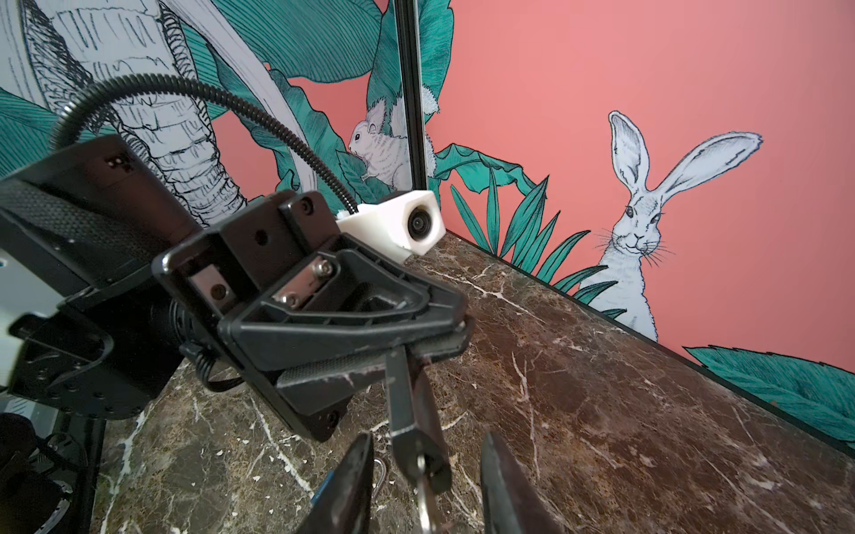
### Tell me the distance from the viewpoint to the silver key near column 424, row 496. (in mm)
around 80 millimetres

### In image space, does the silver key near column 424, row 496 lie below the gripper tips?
yes

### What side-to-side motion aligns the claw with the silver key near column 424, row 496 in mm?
right: 1 millimetre

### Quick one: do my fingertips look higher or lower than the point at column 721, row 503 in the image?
higher

